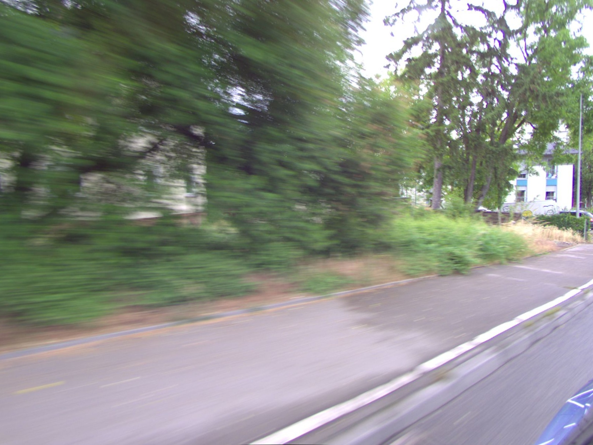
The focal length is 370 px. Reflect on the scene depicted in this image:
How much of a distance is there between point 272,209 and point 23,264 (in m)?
3.29

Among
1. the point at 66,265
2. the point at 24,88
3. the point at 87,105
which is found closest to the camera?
the point at 24,88

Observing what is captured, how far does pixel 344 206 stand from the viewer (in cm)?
774

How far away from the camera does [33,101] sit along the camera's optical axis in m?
3.16

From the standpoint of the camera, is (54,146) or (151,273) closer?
(54,146)

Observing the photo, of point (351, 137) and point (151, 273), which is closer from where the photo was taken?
point (151, 273)

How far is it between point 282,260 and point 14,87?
13.8 ft

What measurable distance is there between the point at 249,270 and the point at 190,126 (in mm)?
2287

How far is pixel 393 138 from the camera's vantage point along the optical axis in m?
6.99

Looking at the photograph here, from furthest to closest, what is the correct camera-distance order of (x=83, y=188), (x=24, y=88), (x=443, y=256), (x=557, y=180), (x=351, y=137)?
(x=557, y=180)
(x=443, y=256)
(x=351, y=137)
(x=83, y=188)
(x=24, y=88)

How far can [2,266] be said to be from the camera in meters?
3.60

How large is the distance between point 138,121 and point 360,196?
5050 mm

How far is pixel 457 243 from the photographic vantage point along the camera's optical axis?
9.55 meters

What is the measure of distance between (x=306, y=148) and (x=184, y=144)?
6.54ft

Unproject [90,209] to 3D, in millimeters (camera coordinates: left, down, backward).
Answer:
(2510, -151, -4391)

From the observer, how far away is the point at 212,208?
16.4 feet

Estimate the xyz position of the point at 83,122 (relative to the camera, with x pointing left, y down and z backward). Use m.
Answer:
(2.21, -0.99, -3.72)

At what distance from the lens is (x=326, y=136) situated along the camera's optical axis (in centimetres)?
668

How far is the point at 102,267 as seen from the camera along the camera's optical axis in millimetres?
4196

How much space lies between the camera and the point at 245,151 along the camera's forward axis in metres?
5.64

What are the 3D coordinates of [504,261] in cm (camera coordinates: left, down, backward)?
(-581, 105, -1053)

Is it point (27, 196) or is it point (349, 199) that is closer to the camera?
point (27, 196)

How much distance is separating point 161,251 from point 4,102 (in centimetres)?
265
